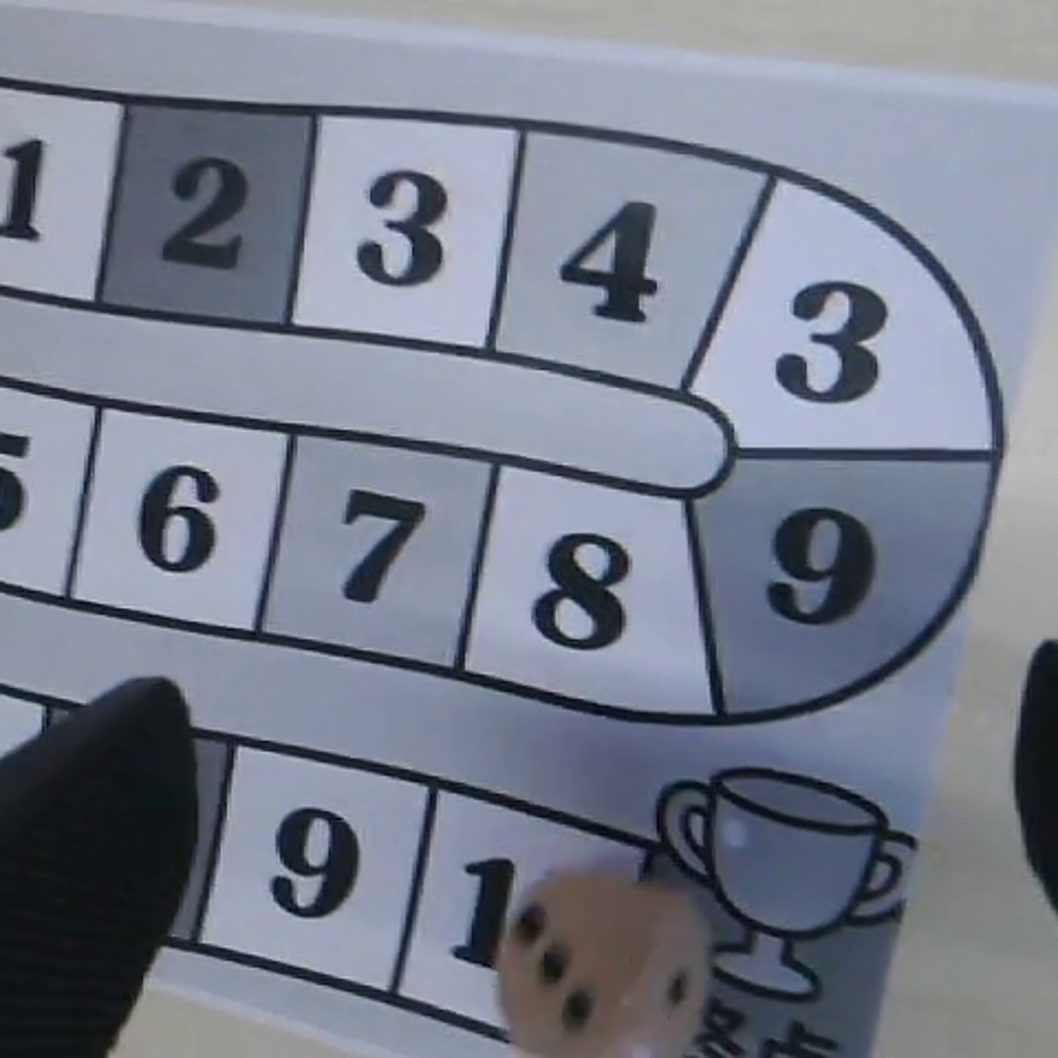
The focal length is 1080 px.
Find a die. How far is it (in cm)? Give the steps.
Location: (602, 968)
Edge pixels: (494, 962), (708, 962)
Size in the image = 708 - 494 = 214 px
Actual size ~ 4.1 cm
Depth = focal length * actual size / size in the image = 1080 * 4.1 / 214 = 20.7 cm
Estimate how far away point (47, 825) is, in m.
0.089
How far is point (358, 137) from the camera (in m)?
0.228
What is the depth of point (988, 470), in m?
0.199
